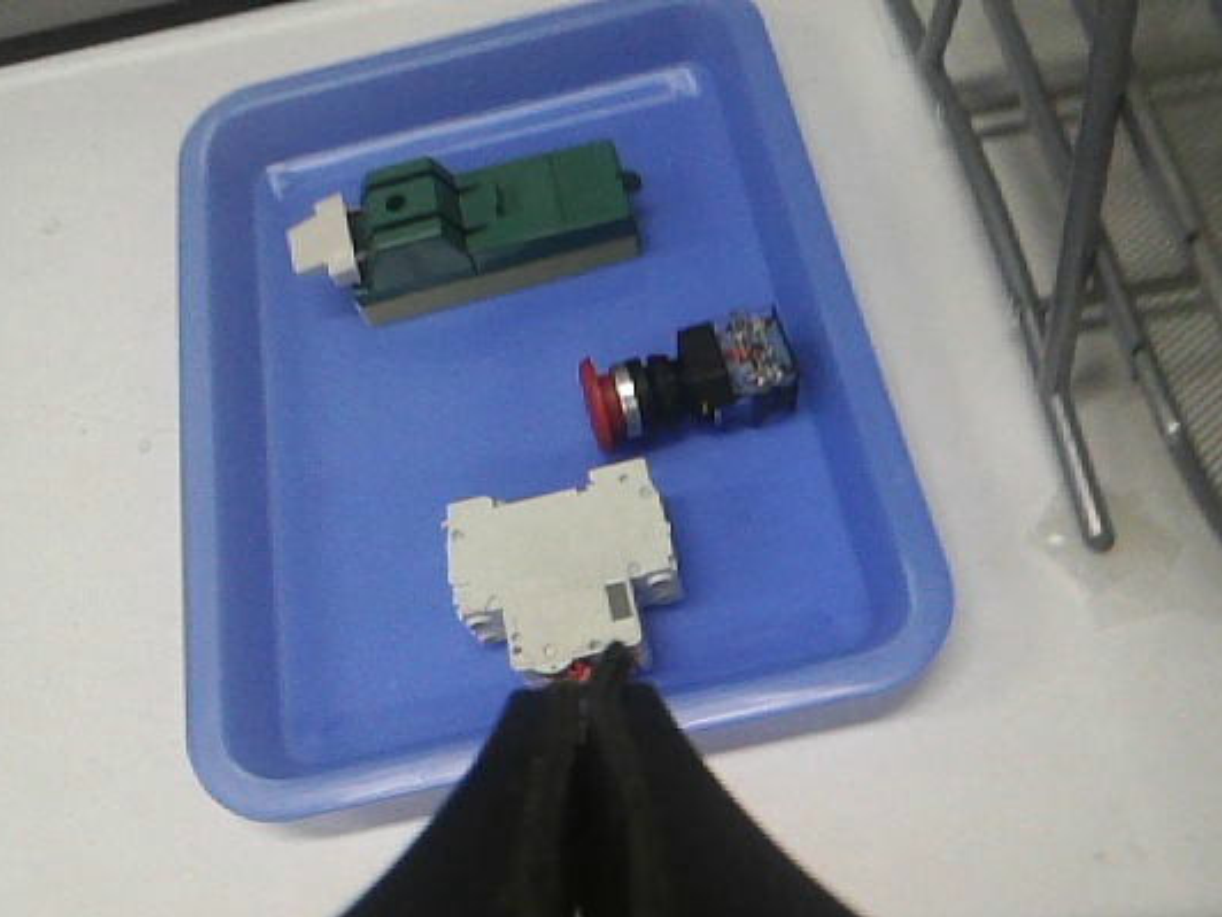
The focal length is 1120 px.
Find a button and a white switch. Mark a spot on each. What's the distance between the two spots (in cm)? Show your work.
Button: at (692, 382), depth: about 40.3 cm
White switch: at (561, 564), depth: about 37.4 cm
Offset across the image: about 7.9 cm
Depth offset = 40.3 - 37.4 = 2.9 cm
Straight-line distance = sqrt(offset across the image^2 + depth offset^2) = sqrt(7.9^2 + 2.9^2) = 8.4 cm
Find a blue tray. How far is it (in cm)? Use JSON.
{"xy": [867, 472], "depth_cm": 38.4}
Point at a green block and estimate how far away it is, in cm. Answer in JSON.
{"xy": [490, 224], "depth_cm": 44.6}
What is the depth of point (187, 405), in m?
0.438
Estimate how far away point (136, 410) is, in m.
0.479
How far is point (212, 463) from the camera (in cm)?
42.5
